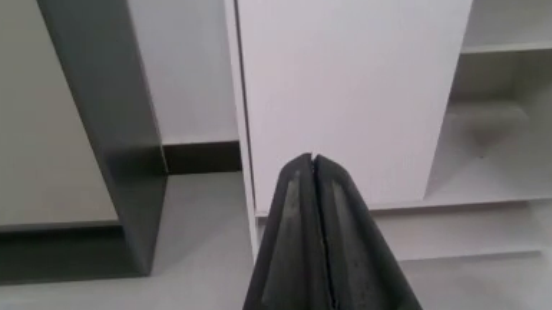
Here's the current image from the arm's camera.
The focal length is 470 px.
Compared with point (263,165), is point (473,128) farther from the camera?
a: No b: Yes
b: Yes
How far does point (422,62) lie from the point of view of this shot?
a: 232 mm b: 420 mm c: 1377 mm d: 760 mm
b: 420 mm
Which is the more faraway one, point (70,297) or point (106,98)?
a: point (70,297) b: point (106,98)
a: point (70,297)
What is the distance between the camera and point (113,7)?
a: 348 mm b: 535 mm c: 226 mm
b: 535 mm
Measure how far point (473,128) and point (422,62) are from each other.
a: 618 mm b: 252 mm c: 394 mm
b: 252 mm
